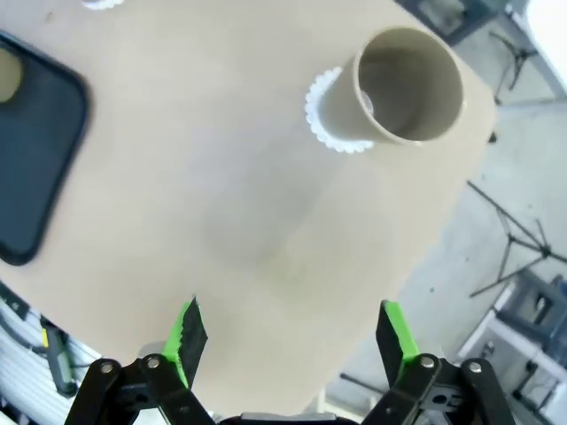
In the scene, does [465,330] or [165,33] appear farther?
[465,330]

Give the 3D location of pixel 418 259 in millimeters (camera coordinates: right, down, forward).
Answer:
(166, 50, 385)

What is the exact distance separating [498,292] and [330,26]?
1.705 metres

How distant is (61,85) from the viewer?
0.289m

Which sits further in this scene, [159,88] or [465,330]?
[465,330]

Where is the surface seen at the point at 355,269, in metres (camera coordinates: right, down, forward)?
(0.081, 0.059, 0.378)

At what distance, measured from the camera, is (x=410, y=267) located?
386mm

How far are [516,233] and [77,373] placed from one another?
6.223 feet

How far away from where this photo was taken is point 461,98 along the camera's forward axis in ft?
0.621

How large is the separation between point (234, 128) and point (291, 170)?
7.6 centimetres

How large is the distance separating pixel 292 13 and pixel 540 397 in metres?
2.700

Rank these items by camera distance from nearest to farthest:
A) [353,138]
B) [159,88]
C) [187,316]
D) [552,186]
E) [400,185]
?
[187,316] → [353,138] → [159,88] → [400,185] → [552,186]

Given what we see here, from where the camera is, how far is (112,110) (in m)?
0.309

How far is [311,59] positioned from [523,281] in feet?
5.938

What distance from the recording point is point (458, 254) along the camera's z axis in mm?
1382

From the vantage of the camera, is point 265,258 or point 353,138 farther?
point 265,258

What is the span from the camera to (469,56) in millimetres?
1215

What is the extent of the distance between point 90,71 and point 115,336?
33.1 centimetres

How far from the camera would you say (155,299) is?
14.07 inches

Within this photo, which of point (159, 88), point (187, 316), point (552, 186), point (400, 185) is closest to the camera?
point (187, 316)

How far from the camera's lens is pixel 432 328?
144.9 cm

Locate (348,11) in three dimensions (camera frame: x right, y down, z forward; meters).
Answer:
(0.070, -0.243, 0.315)

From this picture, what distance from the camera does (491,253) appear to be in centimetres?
140.9
